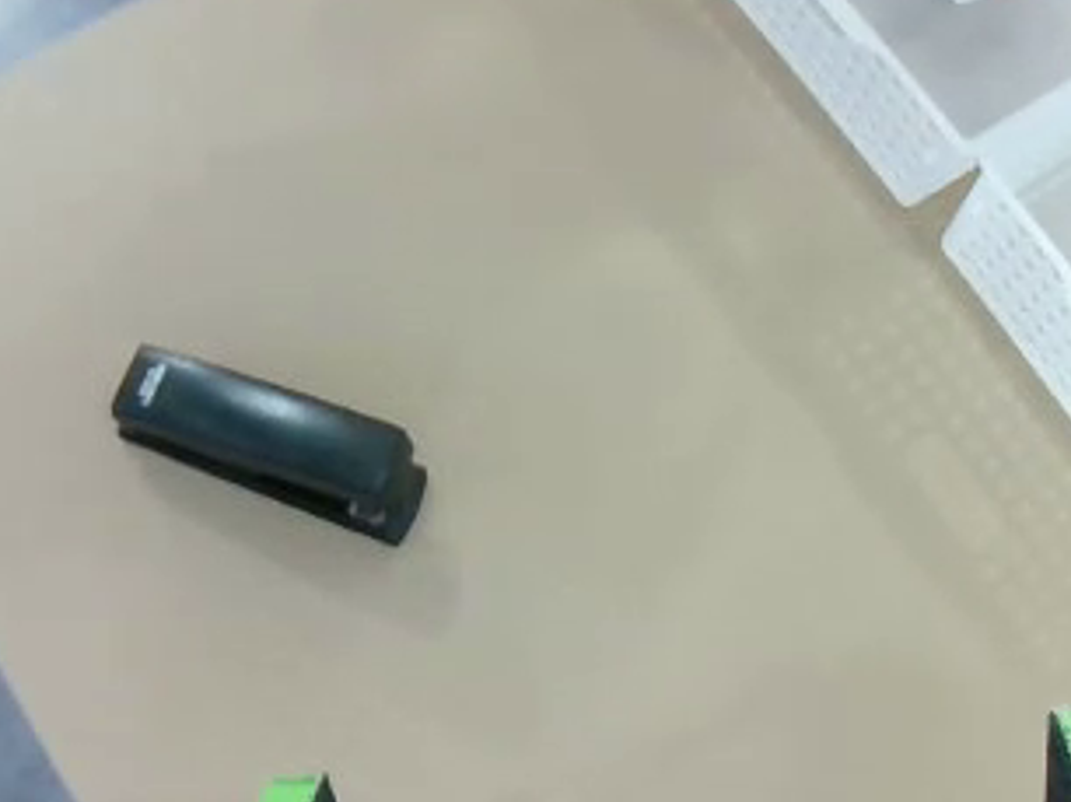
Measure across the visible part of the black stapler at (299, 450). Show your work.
True span: about 12.1 cm
Edges: (119, 384), (422, 495)
Span in the image = sqrt((422 - 119)^2 + (495 - 384)^2) = 323 px
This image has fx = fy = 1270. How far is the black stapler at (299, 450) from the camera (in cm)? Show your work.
Distance from the camera = focal length * true span / span in the image = 1270 * 12.1 / 323 = 47.6 cm
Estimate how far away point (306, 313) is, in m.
0.51
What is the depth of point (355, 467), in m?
0.43
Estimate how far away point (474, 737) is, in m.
0.46
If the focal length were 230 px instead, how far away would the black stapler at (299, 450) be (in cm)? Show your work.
Distance from the camera = focal length * true span / span in the image = 230 * 12.1 / 323 = 8.6 cm
